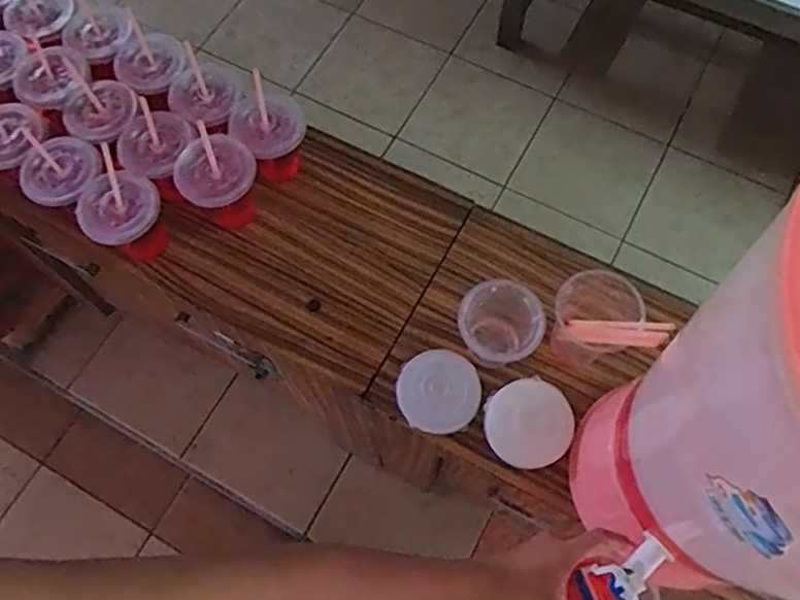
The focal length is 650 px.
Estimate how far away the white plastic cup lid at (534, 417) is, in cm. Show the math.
Edges: (530, 377), (530, 469)
Actual size ≈ 10.3 cm
Size in pixels = 469 - 377 = 92 px
Distance = focal length * actual size / size in pixels = 650 * 10.3 / 92 = 72.8 cm
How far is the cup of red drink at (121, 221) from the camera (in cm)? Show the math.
Edges: (74, 212), (160, 212)
Actual size ≈ 10.5 cm
Size in pixels = 160 - 74 = 86 px
Distance = focal length * actual size / size in pixels = 650 * 10.5 / 86 = 79.4 cm
